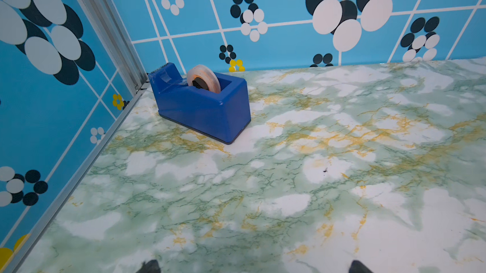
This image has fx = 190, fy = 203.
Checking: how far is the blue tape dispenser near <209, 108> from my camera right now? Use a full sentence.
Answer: The camera is separated from the blue tape dispenser near <209, 108> by 26.2 centimeters.
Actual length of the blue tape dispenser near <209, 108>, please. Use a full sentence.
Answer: Along its longest axis, the blue tape dispenser near <209, 108> measures 18.0 centimeters.
